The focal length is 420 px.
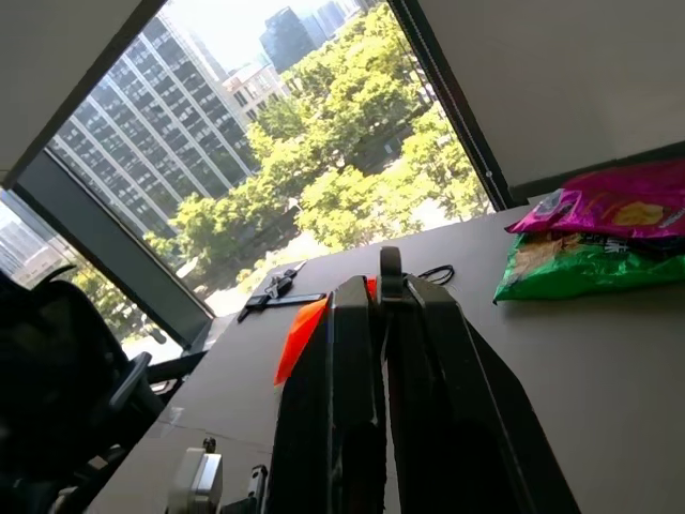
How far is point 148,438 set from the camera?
28.40 inches

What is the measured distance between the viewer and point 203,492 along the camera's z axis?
11.00 inches

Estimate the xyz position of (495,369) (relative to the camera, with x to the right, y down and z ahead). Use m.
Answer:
(0.025, 0.017, 0.067)

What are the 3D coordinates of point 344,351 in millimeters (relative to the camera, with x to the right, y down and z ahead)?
(1, 15, 69)

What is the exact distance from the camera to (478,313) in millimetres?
484

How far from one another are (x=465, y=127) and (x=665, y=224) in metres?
0.414

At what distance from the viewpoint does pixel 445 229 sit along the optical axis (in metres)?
0.668

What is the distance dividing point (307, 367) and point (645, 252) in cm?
42.1

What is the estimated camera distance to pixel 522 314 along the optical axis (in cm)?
44.6

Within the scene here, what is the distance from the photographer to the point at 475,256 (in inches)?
22.35

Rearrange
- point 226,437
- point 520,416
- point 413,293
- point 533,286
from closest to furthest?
point 520,416
point 413,293
point 533,286
point 226,437

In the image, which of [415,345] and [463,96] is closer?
[415,345]

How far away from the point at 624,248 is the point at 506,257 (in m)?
0.147

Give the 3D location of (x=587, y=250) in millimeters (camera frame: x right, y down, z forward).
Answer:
(246, -12, 419)

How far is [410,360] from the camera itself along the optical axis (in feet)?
0.226

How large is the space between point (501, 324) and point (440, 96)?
0.473 metres

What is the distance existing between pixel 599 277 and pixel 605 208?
0.282ft

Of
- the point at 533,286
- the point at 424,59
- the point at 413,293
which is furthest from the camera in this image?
the point at 424,59

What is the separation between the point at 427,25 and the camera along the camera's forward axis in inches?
26.10

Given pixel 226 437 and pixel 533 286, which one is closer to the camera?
pixel 533 286

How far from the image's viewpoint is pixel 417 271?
620 millimetres

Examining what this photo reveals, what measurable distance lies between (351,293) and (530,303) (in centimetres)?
41.8

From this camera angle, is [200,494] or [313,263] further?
[313,263]
